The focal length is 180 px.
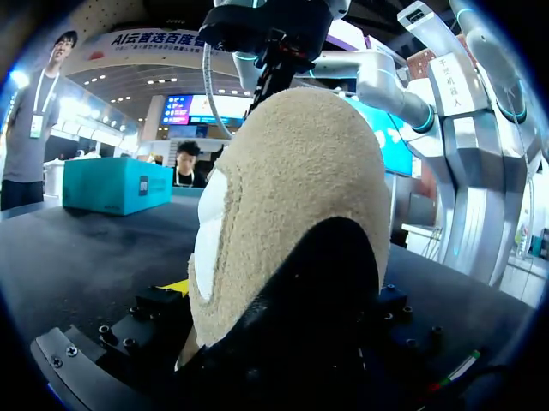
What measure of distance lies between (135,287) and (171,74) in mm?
7023

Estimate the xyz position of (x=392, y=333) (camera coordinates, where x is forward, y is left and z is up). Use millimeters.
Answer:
(41, -41, -43)

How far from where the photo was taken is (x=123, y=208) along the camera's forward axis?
32.0 centimetres

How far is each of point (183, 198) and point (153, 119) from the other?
6.160 m

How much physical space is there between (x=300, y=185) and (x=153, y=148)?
6.139m

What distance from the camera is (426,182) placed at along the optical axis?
1.619 meters

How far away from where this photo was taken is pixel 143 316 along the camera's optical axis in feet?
0.160

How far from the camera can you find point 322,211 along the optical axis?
0.059m

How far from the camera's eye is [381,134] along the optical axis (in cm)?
146.3

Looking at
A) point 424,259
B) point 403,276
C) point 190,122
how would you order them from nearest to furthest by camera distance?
point 403,276
point 424,259
point 190,122

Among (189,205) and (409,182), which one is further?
(409,182)

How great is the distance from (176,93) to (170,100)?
340 mm

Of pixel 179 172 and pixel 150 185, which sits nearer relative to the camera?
pixel 150 185

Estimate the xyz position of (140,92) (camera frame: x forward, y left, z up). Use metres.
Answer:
(4.193, 4.838, 4.280)

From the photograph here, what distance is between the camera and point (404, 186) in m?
1.639

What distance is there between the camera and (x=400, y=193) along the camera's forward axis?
165.5 cm

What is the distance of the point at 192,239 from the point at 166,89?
702.7 centimetres

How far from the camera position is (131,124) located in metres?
4.506

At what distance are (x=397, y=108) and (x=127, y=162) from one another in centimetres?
71.7

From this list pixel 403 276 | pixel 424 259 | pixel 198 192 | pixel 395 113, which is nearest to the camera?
pixel 403 276

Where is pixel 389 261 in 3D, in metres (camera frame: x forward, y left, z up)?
(0.253, -0.195, -0.088)

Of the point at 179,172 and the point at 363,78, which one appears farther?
the point at 179,172

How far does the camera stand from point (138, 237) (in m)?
0.226
